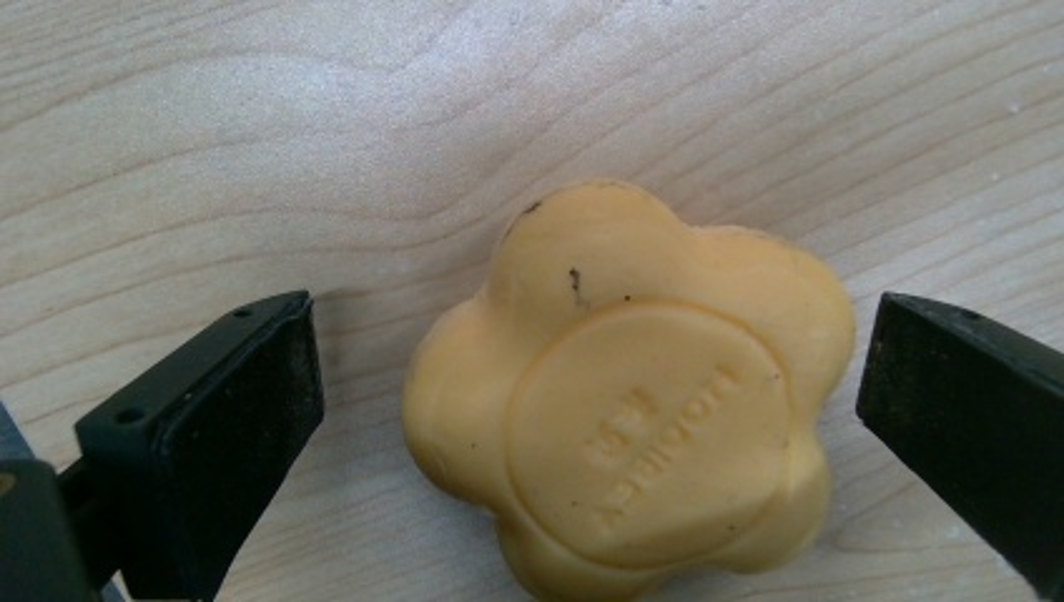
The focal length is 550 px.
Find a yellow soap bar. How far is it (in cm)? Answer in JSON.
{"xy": [623, 382], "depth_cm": 6.8}
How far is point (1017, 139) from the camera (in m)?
0.10
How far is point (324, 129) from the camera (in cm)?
9.3
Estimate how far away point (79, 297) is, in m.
0.10
